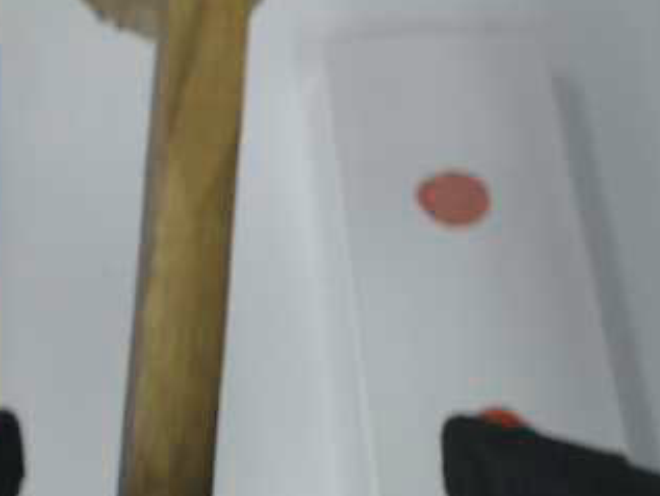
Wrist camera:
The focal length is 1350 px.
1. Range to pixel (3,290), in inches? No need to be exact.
13 in, roughly.
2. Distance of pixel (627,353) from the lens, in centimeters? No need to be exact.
Close to 32 cm.
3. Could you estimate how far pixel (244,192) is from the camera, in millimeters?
Roughly 339 mm from the viewpoint.
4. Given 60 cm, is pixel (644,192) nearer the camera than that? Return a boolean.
true
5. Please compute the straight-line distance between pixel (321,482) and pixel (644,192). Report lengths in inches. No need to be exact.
It comes to 4 in.
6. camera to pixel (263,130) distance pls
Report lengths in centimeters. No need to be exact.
Roughly 35 cm.
